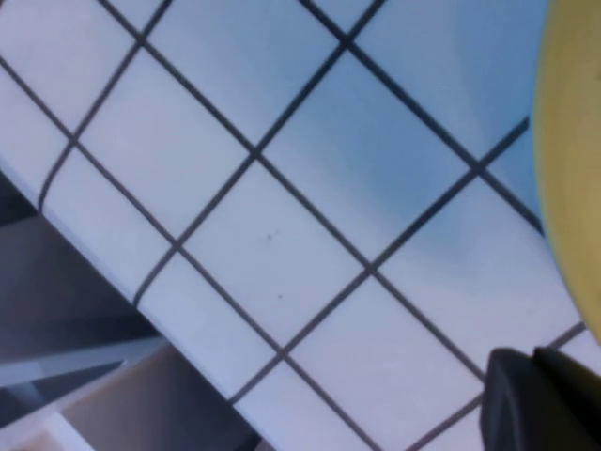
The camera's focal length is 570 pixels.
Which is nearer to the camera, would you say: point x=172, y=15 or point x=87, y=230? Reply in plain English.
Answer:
In this photo, of point x=172, y=15 and point x=87, y=230, the one closer to the camera is point x=172, y=15.
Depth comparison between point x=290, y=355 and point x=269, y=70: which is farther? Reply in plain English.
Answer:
Ranking point x=290, y=355 and point x=269, y=70 by depth, the farther comes out as point x=290, y=355.
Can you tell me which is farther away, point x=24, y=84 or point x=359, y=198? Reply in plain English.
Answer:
Comparing point x=24, y=84 with point x=359, y=198, the object at greater depth is point x=24, y=84.
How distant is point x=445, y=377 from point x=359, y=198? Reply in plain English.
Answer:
The segment joining point x=359, y=198 and point x=445, y=377 has a length of 6.9 cm.
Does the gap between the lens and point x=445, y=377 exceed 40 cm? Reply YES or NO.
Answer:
NO
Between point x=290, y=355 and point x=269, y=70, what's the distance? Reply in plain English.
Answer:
The 3D distance between point x=290, y=355 and point x=269, y=70 comes to 10.5 cm.
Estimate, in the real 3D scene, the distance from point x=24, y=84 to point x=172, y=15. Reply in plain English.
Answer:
From point x=24, y=84 to point x=172, y=15 it is 7.2 cm.
